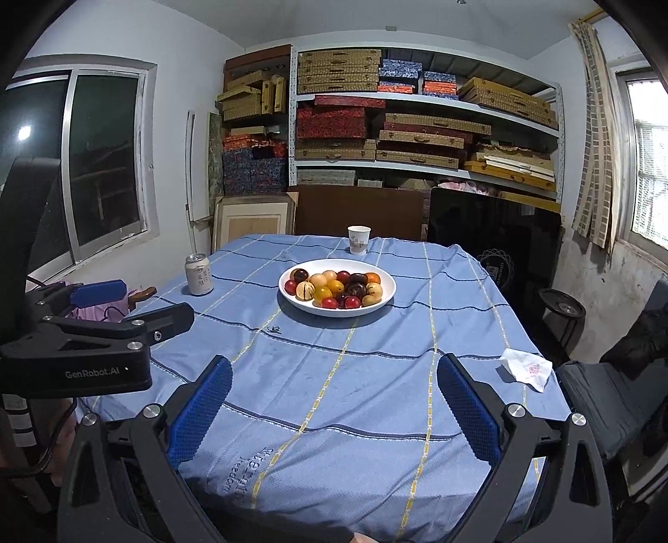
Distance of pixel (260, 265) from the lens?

739 mm.

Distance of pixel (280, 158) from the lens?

1663 mm.

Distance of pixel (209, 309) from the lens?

516 mm.

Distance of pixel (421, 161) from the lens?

1423 mm.

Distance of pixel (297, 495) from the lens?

189 mm.

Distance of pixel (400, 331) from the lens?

457 mm.

